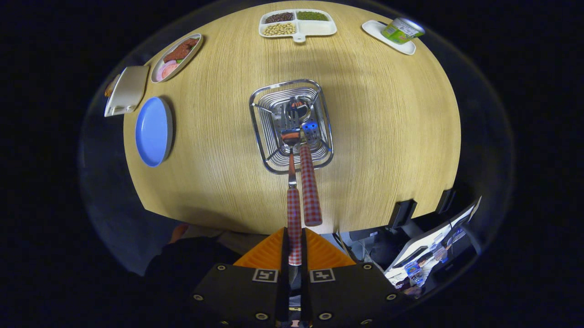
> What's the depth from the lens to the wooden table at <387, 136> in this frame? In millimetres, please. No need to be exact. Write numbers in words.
Two hundred twenty-seven millimetres.
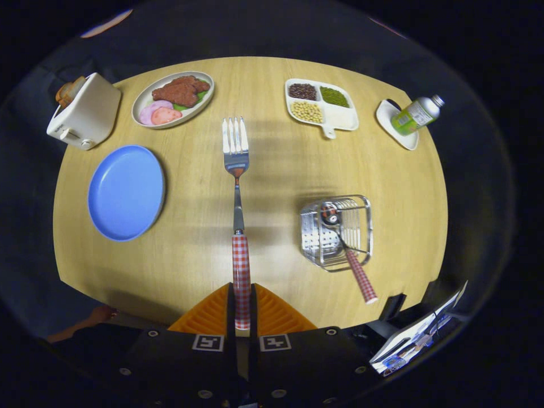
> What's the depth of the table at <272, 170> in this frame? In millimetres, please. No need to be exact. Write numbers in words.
Three hundred thirteen millimetres.
